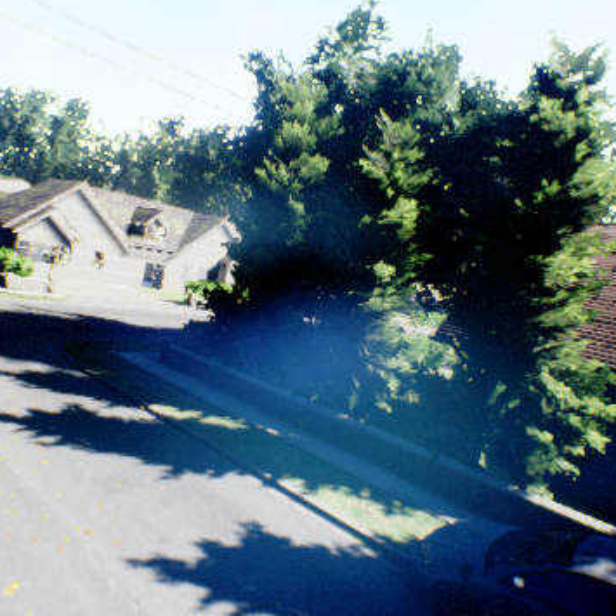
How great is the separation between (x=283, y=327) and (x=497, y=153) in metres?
8.08

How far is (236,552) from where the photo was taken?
343 inches

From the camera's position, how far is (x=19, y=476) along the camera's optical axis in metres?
9.55

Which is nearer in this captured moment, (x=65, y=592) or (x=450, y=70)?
(x=65, y=592)

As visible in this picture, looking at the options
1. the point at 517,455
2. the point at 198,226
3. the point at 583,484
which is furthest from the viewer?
the point at 198,226

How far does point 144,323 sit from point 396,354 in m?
16.7

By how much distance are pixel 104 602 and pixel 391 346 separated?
397 inches

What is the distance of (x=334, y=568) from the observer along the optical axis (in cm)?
893

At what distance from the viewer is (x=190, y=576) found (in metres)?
7.81

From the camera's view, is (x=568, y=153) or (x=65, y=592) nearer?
(x=65, y=592)

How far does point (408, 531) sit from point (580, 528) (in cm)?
337

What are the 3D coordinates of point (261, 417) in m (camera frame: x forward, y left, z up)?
(15.86, 1.38, -3.07)

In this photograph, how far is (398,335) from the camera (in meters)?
16.3

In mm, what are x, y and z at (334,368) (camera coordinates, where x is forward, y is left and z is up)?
(16034, -686, -1704)

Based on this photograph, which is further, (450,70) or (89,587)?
(450,70)

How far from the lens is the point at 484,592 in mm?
7622

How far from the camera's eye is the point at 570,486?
593 inches

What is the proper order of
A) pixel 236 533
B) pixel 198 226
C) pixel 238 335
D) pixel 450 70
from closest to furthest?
pixel 236 533, pixel 238 335, pixel 450 70, pixel 198 226

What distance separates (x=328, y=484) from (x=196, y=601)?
499 cm

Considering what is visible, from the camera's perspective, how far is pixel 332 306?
17.3 m

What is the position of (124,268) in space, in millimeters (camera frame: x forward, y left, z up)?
(46681, 15930, 3484)

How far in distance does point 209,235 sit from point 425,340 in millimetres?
27755

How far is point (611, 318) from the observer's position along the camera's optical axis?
1580 cm
